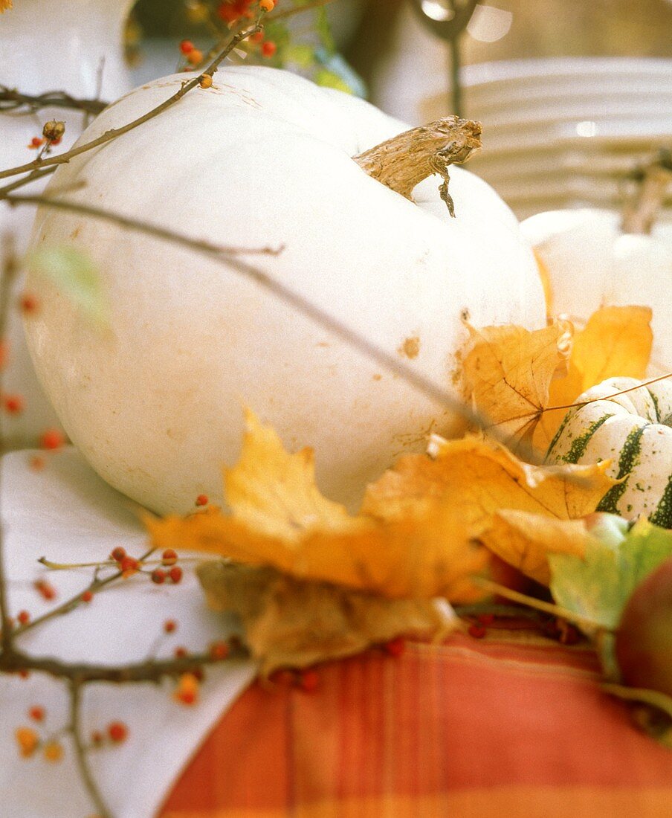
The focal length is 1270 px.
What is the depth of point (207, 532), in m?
0.53
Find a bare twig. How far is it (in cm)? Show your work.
Position in the image: (283, 295)
Endpoints: (11, 194), (489, 423)
Apparent size = √((489 − 11)² + (423 − 194)²) = 530 px
Physical size ≈ 21.1 cm
Distance from the camera = focal length × physical size ÷ apparent size = 1270 × 21.1 ÷ 530 = 50.6 cm
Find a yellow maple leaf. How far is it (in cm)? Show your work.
Position in the image: (325, 532)
Endpoints: (146, 520), (482, 569)
Apparent size = √((482 − 146)² + (569 − 520)²) = 340 px
Physical size ≈ 14.2 cm
Distance from the camera = focal length × physical size ÷ apparent size = 1270 × 14.2 ÷ 340 = 53.0 cm
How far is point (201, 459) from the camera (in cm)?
73.3
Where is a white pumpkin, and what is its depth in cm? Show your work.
Position in the image: (243, 328)
Endpoints: (30, 336), (517, 234)
Apparent size = √((517 − 30)² + (336 − 234)²) = 498 px
Physical size ≈ 28.5 cm
Distance from the camera = focal length × physical size ÷ apparent size = 1270 × 28.5 ÷ 498 = 72.7 cm
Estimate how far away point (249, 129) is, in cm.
75.1
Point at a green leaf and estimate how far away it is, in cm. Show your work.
Position in the image: (73, 279)
Endpoints: (41, 250), (108, 313)
Apparent size = √((108 − 41)² + (313 − 250)²) = 92 px
Physical size ≈ 3.5 cm
Distance from the camera = focal length × physical size ÷ apparent size = 1270 × 3.5 ÷ 92 = 48.3 cm
